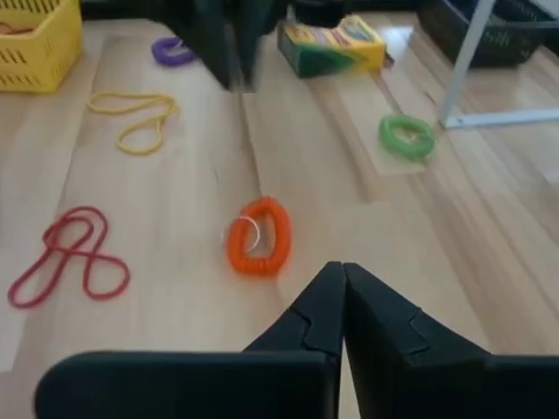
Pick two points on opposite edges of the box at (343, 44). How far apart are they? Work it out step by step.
True size ≈ 10.6 cm
Edge pixels: (282, 51), (383, 41)
Size in the image = √((383 − 282)² + (51 − 41)²) = 101 px
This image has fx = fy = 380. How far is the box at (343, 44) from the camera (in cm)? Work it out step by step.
Distance = focal length × true size ÷ size in the image = 380 × 10.6 ÷ 101 = 39.9 cm
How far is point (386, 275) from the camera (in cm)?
23.8
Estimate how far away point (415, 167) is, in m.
0.308
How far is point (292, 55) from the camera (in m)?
0.385
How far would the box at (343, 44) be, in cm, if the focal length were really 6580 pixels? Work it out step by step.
Distance = focal length × true size ÷ size in the image = 6580 × 10.6 ÷ 101 = 690.6 cm
